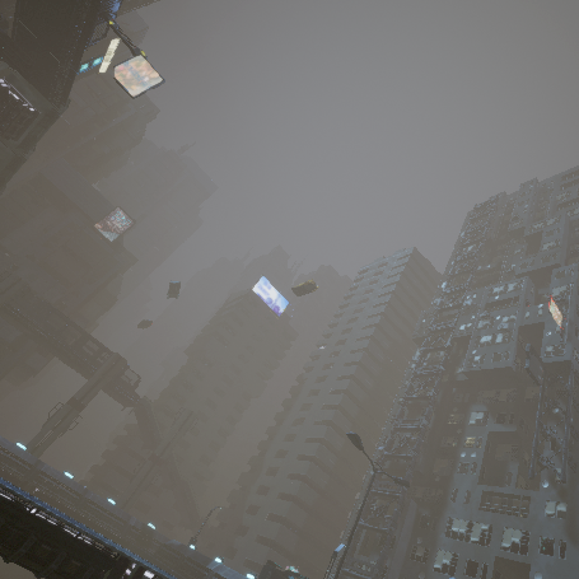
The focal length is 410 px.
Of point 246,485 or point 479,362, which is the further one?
point 246,485

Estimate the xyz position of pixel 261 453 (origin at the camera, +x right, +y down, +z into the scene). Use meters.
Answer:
(-4.34, 28.83, 71.55)

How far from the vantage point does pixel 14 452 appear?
4547 centimetres

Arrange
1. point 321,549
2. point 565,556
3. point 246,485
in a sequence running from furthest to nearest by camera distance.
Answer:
point 246,485
point 321,549
point 565,556

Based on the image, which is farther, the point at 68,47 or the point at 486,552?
the point at 68,47

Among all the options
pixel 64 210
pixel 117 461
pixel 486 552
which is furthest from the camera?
pixel 64 210

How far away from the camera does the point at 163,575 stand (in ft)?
59.0

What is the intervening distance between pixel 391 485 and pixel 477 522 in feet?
31.8

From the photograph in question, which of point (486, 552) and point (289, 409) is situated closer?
point (486, 552)

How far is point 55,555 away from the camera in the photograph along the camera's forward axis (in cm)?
1704

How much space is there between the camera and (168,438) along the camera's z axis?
2550 inches

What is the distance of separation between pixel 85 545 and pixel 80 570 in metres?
0.99

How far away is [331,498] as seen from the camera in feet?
201

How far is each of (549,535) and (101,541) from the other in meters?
33.0

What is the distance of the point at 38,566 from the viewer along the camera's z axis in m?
16.9

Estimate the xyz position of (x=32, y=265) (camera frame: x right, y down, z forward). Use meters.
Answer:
(-40.37, -3.67, 70.76)

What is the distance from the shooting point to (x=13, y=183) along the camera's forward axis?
8660cm

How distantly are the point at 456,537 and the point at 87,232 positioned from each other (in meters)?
76.2

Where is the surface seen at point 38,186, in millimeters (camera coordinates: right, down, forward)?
(-44769, -18561, 80697)

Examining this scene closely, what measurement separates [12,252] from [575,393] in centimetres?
8565

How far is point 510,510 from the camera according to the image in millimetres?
33868

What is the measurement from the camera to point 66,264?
76.1 meters

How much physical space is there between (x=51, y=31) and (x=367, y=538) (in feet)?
185
